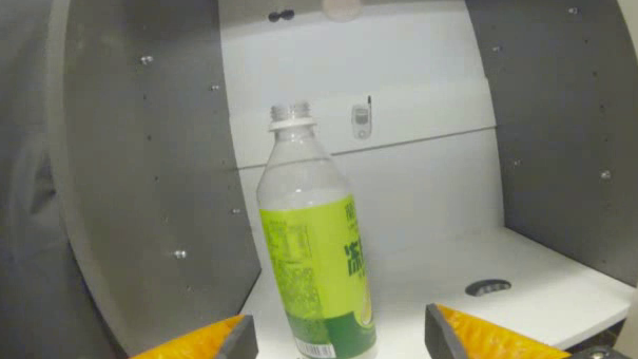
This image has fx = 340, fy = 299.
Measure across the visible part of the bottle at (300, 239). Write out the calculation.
Actual size ≈ 5.7 cm
Edge pixels: (268, 247), (358, 227)
Size in pixels = √((358 − 268)² + (247 − 227)²) = 92 px
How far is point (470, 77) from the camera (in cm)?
45.7
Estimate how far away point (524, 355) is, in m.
0.075
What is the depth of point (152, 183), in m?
0.224
